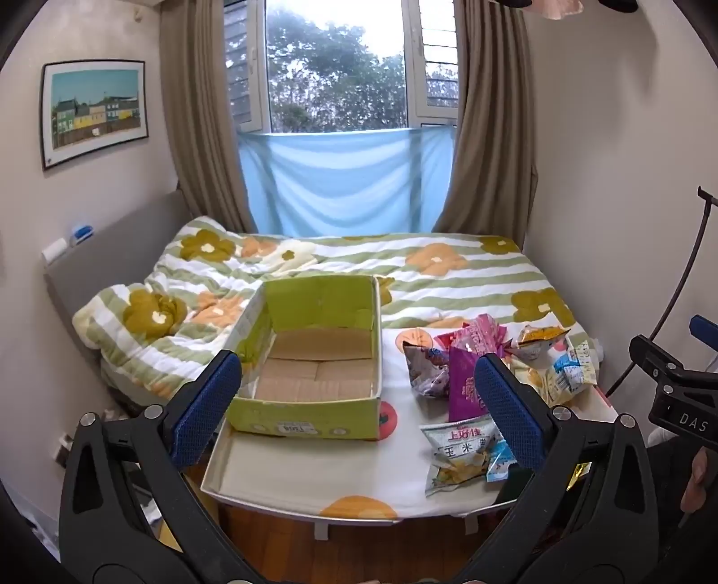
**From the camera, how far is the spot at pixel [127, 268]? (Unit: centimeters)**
Approx. 92.4 centimeters.

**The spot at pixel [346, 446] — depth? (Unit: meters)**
Approx. 0.367 meters.

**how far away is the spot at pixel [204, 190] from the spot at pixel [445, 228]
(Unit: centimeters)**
Approx. 144.6 centimeters.

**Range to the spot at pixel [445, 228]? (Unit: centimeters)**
Approx. 156.9 centimeters.

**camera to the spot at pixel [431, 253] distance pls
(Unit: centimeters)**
Approx. 128.2 centimeters.

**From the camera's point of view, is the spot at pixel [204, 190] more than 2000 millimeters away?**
No.

